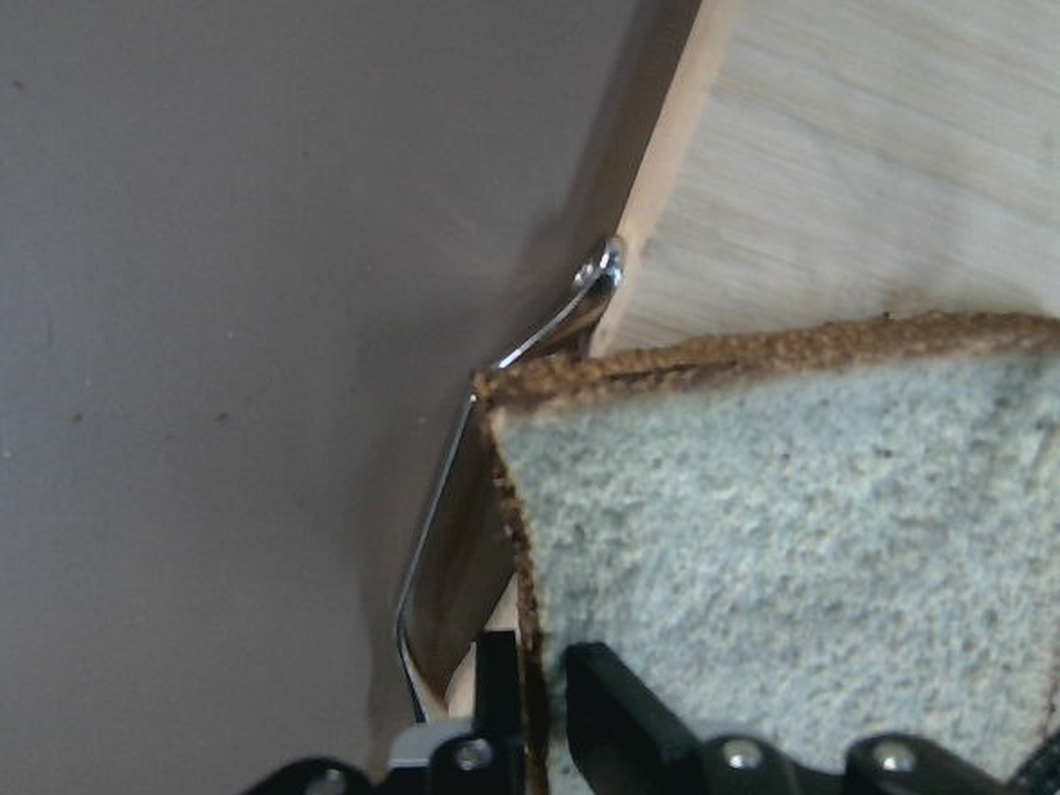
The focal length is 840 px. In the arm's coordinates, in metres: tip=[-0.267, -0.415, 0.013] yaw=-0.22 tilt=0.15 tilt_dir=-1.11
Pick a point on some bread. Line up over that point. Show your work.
Bread: pixel (801, 525)
Where the gripper would land: (548, 683)
Offset right in the image ≈ 0.044 m
Offset up in the image ≈ 0.033 m
Image right, in the arm's axes = (cos(yaw), sin(yaw)) = (cos(-0.22), sin(-0.22)) = (0.976, -0.218)
Image up, in the arm's axes = (-sin(yaw), cos(yaw)) = (0.218, 0.976)
Move = offset right × image right + offset up × image up = 0.044 × (0.976, -0.218) + 0.033 × (0.218, 0.976) = (0.050, 0.023) m
New position = tip + move = (-0.267, -0.415) + (0.050, 0.023) = (-0.217, -0.392) m
Length of the move = √(0.050² + 0.023²) = 0.055 m
Lined up before moving (within 0.02 m)? 0.055 ≥ 0.02, so no
